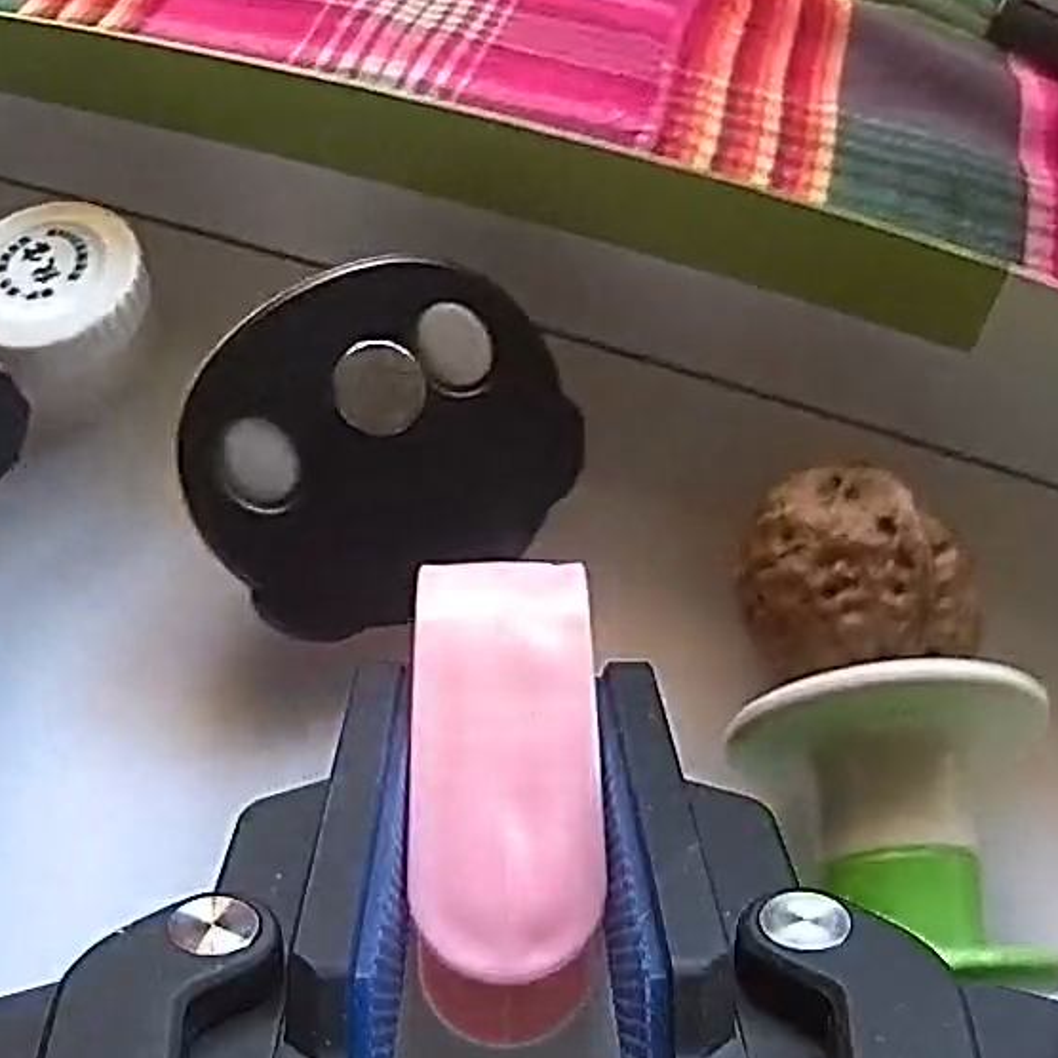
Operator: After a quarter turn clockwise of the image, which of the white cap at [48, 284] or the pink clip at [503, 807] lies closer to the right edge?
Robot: The white cap
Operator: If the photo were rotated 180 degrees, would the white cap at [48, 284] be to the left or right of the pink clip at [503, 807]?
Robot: Right
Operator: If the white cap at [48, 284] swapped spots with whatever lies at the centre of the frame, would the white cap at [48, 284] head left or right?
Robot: Right
